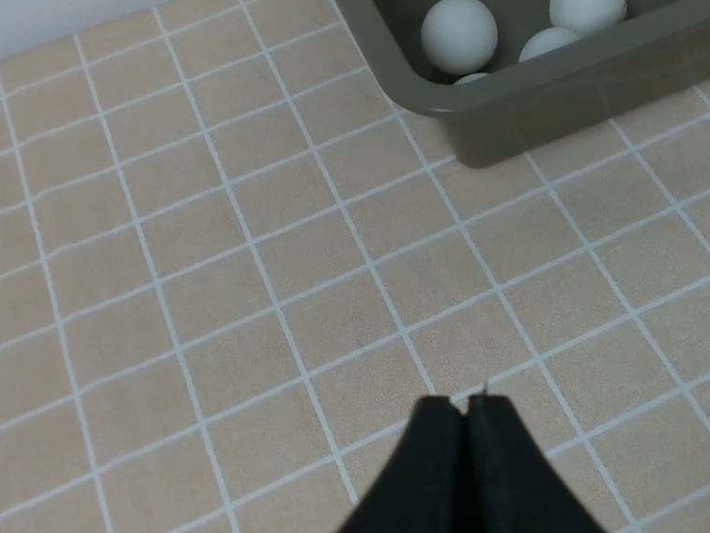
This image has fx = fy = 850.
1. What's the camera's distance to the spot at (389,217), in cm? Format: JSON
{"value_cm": 41}
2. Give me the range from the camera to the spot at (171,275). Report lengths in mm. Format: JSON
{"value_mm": 420}
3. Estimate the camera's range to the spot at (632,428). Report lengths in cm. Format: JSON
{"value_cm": 34}
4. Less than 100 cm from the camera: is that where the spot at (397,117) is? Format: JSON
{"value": true}
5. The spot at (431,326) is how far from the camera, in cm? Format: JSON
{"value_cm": 38}
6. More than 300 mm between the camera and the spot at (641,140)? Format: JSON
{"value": true}
